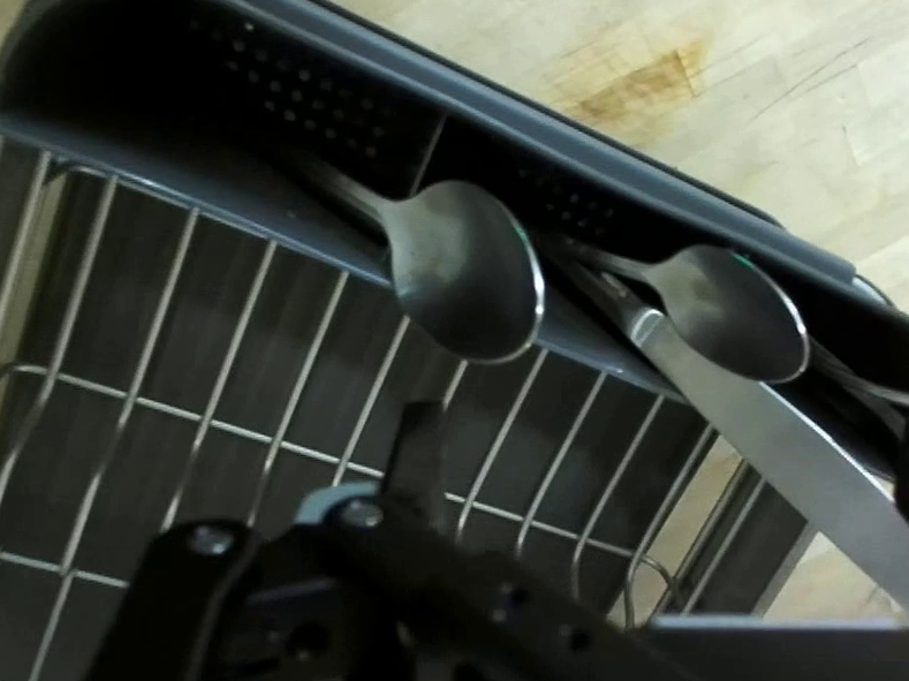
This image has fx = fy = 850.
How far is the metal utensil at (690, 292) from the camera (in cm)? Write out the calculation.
Real size: about 2.5 cm
Edges: (670, 319), (724, 249)
Size in the image = sqrt((724 - 670)^2 + (319 - 249)^2) = 88 px
Distance = focal length * real size / size in the image = 850 * 2.5 / 88 = 24.1 cm
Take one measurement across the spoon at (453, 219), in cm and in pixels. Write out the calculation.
Real size: about 3.4 cm
Edges: (389, 267), (489, 193)
Size in the image = sqrt((489 - 389)^2 + (267 - 193)^2) = 124 px
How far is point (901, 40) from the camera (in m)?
0.393
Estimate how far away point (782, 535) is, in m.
0.351
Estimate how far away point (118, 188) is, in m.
0.319
